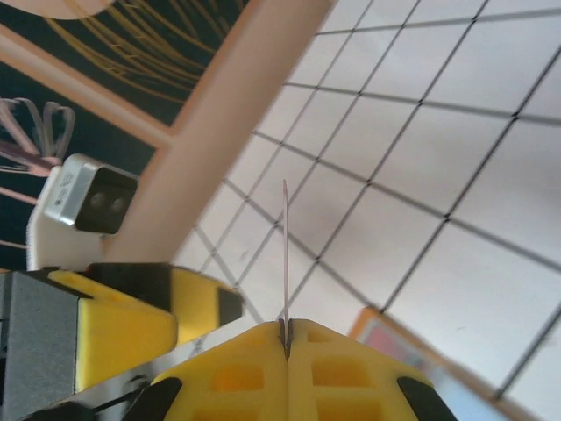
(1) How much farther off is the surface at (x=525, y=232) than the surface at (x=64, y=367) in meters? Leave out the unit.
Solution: 0.113
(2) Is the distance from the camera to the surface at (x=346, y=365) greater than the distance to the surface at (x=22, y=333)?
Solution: No.
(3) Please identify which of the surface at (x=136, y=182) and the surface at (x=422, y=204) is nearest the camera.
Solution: surface at (x=136, y=182)
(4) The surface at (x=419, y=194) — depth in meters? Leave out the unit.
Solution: 0.319
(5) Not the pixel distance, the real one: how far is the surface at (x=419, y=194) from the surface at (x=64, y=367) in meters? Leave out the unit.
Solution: 0.294
